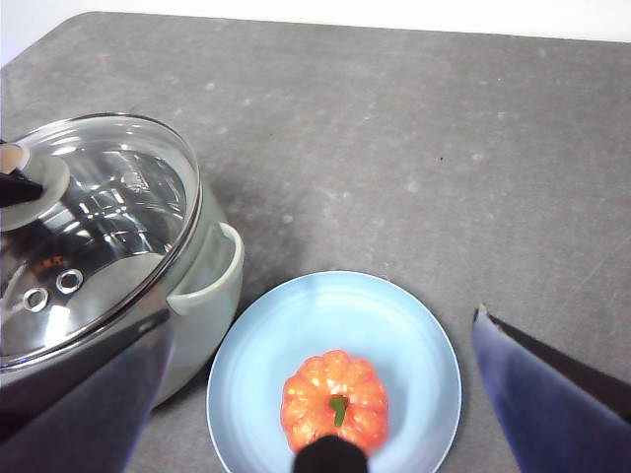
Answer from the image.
Input: When the gripper slides sideways to push the lid, which side of the gripper leads, left or right, from the camera's view?
Output: Left.
Input: If the lid were pushed sideways toward the image's nearest edge, would it go right or left?
Output: Left.
